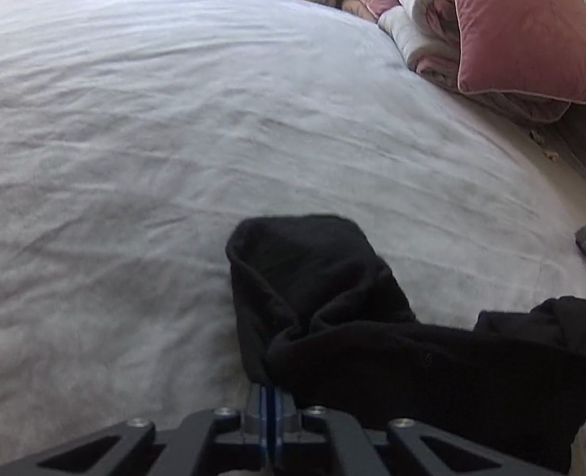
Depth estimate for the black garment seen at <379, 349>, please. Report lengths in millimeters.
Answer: 170
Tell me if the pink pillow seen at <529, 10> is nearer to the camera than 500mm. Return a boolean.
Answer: False
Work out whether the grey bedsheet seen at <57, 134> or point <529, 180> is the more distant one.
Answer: point <529, 180>
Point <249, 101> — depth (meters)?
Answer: 0.44
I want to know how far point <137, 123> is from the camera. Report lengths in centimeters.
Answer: 34
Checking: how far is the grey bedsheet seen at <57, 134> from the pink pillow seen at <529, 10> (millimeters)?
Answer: 896
